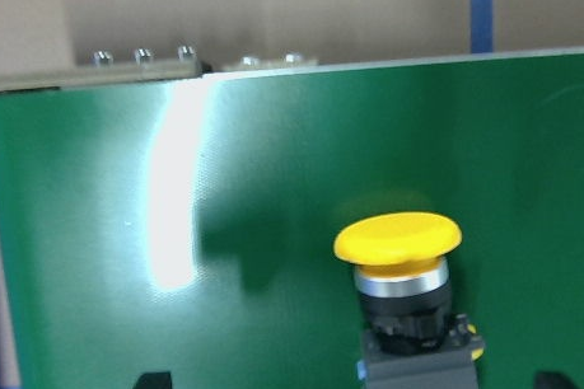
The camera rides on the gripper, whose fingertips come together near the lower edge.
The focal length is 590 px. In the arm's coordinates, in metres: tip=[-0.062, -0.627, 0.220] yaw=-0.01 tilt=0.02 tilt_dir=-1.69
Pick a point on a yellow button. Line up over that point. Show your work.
Yellow button: pixel (392, 239)
Where the gripper would land: (346, 306)
Offset right in the image ~ 0.015 m
Offset up in the image ~ 0.029 m
Image right, in the arm's axes = (cos(yaw), sin(yaw)) = (cos(-0.01), sin(-0.01)) = (1.000, -0.010)
Image up, in the arm's axes = (-sin(yaw), cos(yaw)) = (0.010, 1.000)
Move = offset right * image right + offset up * image up = 0.015 * (1.000, -0.010) + 0.029 * (0.010, 1.000) = (0.015, 0.029) m
New position = tip + move = (-0.062, -0.627) + (0.015, 0.029) = (-0.047, -0.598) m
Length of the move = sqrt(0.015**2 + 0.029**2) = 0.033 m
Already lined up (within 0.02 m)? 0.033 >= 0.02, so no
